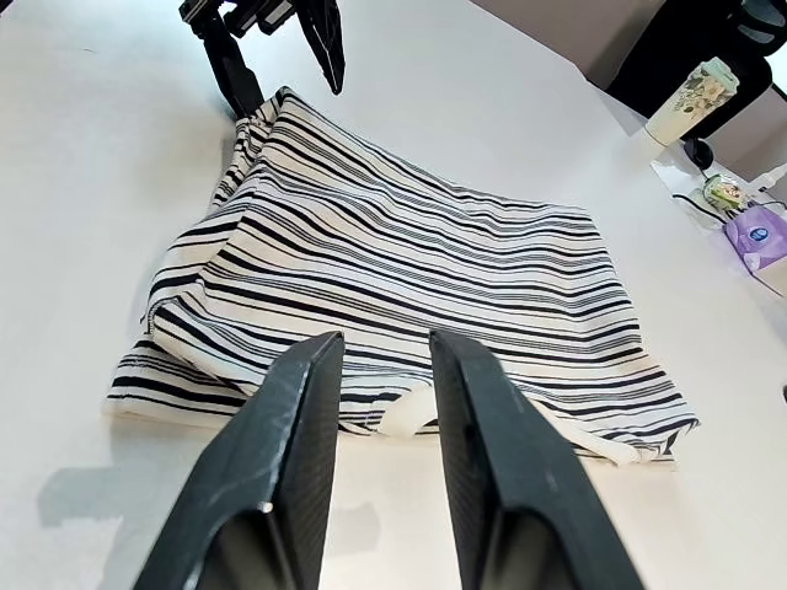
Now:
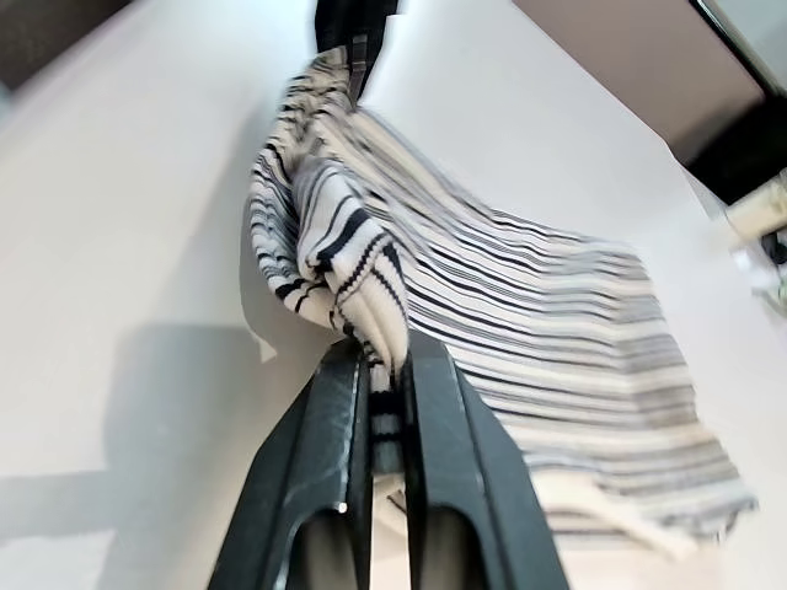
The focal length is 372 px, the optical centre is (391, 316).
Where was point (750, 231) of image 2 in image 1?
[670, 140]
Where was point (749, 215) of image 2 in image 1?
[667, 125]
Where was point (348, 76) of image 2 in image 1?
moved
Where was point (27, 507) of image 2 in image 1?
out of view
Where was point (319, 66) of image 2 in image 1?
moved
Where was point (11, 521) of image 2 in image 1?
out of view
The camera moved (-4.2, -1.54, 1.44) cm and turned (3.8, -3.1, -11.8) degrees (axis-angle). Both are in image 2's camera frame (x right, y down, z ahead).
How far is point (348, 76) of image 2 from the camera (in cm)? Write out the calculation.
Same point in image 1: it moved, so can't triangulate
Estimated depth ≈ 18.6 cm
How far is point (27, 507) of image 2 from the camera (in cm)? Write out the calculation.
Same point in image 1: out of view, so can't triangulate
Estimated depth ≈ 9.9 cm
